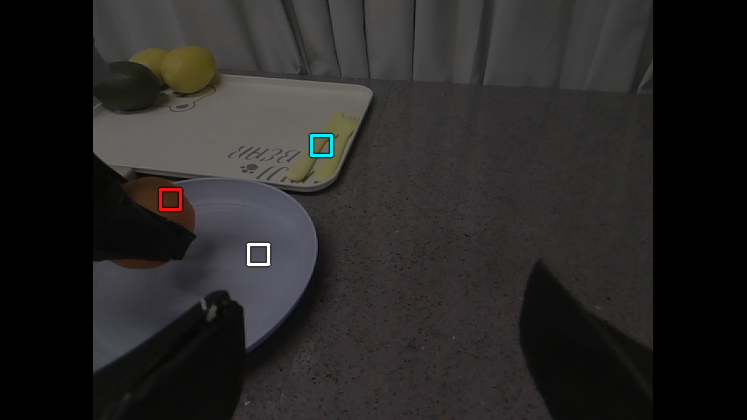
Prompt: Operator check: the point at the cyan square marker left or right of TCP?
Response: left

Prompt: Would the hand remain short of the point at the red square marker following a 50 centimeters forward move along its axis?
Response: no

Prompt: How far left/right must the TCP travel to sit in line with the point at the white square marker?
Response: left 10.6 centimeters

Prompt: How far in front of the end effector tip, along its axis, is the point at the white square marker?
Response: roughly 25.2 centimeters

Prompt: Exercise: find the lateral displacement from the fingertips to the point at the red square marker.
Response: left 16.3 centimeters

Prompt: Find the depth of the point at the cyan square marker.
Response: roughly 53.6 centimeters

